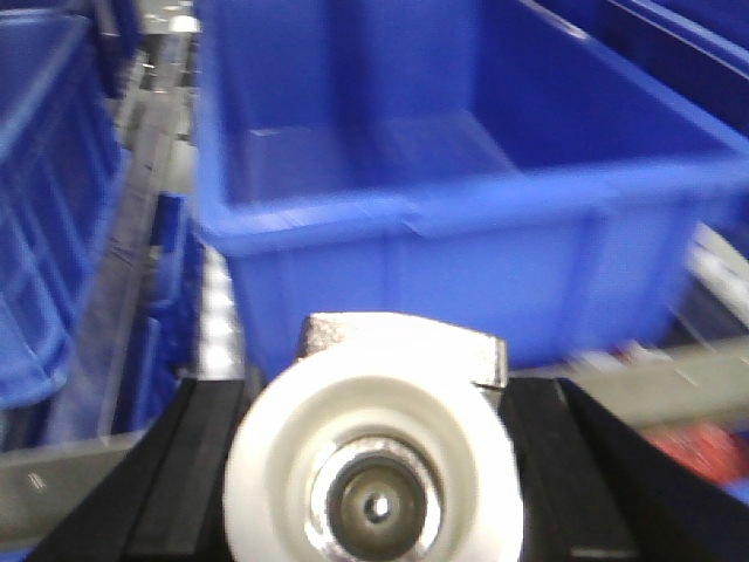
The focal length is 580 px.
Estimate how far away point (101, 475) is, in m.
0.363
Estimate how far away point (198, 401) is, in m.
0.102
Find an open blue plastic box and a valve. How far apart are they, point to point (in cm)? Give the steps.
Open blue plastic box: at (492, 269), depth ~ 36.4 cm
Valve: at (375, 470), depth ~ 9.7 cm
Difference across the image ~ 8.0 cm
Depth difference = 36.4 - 9.7 = 26.7 cm
Distance = sqrt(difference across the image**2 + depth difference**2) = sqrt(8.0**2 + 26.7**2) = 27.9 cm
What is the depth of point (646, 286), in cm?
41.7
